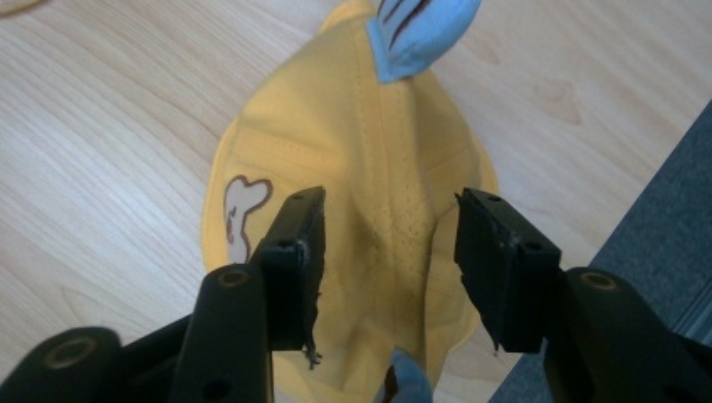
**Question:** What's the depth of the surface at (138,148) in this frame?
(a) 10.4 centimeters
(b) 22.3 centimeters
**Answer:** b

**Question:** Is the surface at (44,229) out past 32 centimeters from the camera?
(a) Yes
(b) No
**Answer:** b

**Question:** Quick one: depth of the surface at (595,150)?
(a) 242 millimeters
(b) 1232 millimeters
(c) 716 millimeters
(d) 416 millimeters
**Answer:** a

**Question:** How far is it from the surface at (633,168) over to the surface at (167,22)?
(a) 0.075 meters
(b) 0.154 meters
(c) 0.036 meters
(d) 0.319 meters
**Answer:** d

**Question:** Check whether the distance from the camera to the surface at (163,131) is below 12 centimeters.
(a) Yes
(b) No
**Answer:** b

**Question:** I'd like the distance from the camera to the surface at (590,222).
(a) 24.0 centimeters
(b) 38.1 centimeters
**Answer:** a

